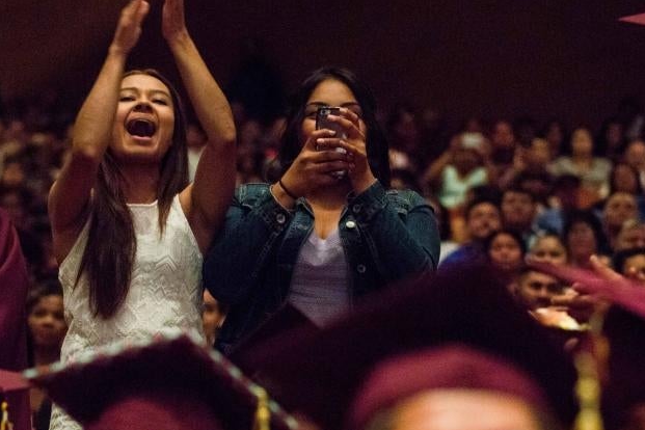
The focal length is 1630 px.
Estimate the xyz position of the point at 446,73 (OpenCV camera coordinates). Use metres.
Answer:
(1.24, -1.42, 16.41)

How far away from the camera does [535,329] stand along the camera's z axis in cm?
232

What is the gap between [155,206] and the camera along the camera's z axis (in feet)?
13.6

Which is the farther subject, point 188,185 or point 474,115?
point 474,115

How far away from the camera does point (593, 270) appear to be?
12.4ft

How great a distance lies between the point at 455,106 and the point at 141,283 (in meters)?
12.6

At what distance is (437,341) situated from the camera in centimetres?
231

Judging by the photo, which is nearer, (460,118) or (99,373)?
(99,373)

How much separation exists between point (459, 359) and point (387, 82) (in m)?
14.3

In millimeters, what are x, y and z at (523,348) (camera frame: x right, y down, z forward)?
(286, 190, 2315)

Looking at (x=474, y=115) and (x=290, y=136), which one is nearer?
(x=290, y=136)

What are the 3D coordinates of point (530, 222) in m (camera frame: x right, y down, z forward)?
(1.08, 0.04, 8.51)

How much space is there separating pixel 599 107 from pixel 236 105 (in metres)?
3.89

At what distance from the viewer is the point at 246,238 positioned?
3958 millimetres

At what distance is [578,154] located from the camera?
12178 millimetres

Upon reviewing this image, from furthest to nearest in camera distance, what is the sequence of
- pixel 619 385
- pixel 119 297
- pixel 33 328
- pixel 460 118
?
pixel 460 118 → pixel 33 328 → pixel 119 297 → pixel 619 385

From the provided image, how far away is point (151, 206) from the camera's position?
163 inches

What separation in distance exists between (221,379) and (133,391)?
0.15 m

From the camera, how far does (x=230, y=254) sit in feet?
13.0

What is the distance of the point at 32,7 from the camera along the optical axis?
55.0ft

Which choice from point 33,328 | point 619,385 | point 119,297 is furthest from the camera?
point 33,328

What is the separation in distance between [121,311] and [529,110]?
12.7 metres

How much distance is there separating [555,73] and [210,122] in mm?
12698
